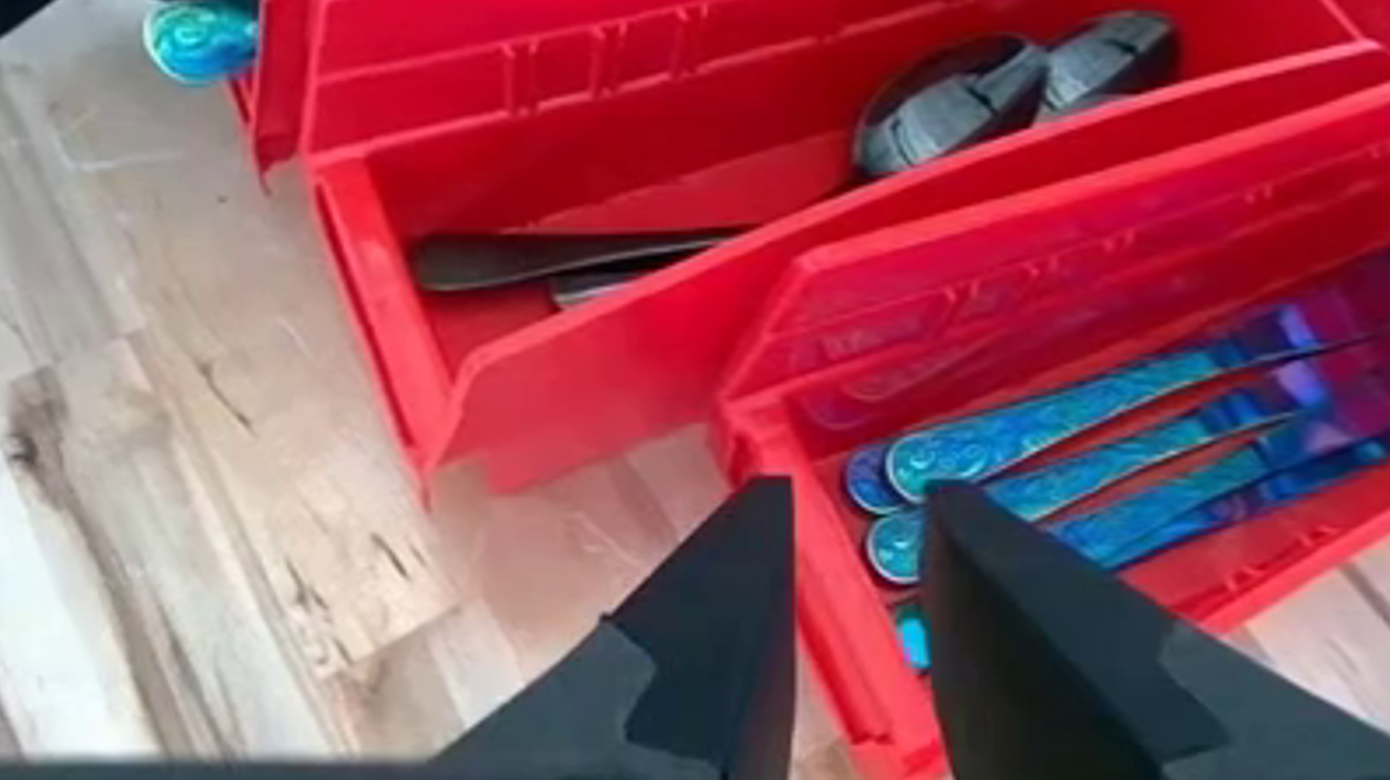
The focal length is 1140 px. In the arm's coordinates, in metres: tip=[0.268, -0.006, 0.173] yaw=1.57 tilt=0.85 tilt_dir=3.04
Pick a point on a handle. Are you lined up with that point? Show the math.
Handle: at (978, 445)
Spot straight below the gripper: (712, 775)
Gap right in the image ≈ 0.074 m
Gap up in the image ≈ 0.090 m
Image right, in the arm's axes = (cos(yaw), sin(yaw)) = (cos(1.57), sin(1.57)) = (0.001, 1.000)
Image up, in the arm's axes = (-sin(yaw), cos(yaw)) = (-1.000, 0.001)
Move = gap right · image right + gap up · image up = 0.074 · (0.001, 1.000) + 0.090 · (-1.000, 0.001) = (-0.090, 0.074) m
New position = tip + move = (0.268, -0.006) + (-0.090, 0.074) = (0.178, 0.068) m
Distance to move = √((-0.090)² + 0.074²) = 0.117 m
Lined up (within 0.02 m)? 0.117 ≥ 0.02, so no
